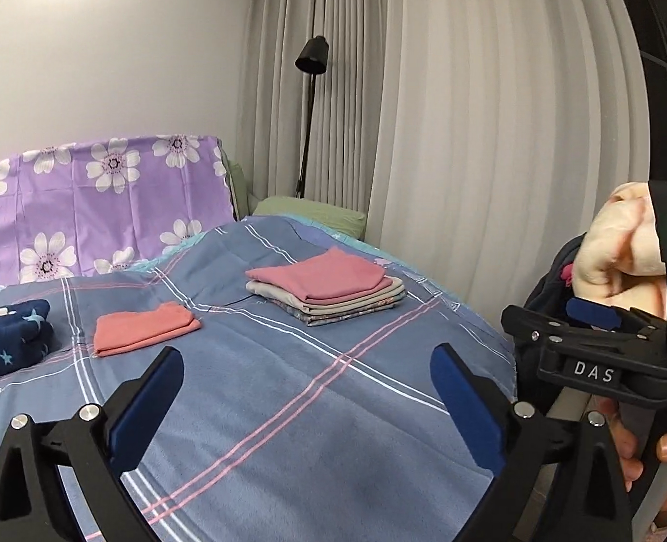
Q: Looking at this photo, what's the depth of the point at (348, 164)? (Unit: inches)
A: 47.0 in
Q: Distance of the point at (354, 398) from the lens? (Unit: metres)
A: 0.350 m
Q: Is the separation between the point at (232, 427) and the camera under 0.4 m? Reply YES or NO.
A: YES
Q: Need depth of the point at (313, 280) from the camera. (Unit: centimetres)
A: 53.4 cm
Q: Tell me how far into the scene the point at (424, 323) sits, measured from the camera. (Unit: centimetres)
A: 55.3 cm
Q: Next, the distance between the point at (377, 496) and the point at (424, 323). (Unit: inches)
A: 14.5 in
